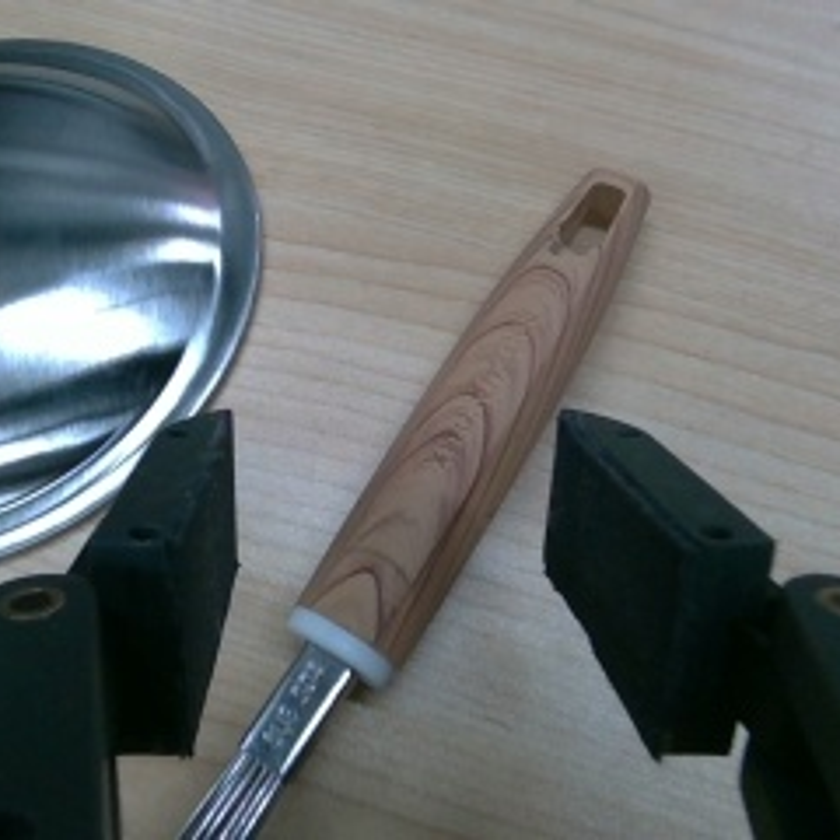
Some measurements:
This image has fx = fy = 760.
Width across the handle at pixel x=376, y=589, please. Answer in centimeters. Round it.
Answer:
about 2 cm
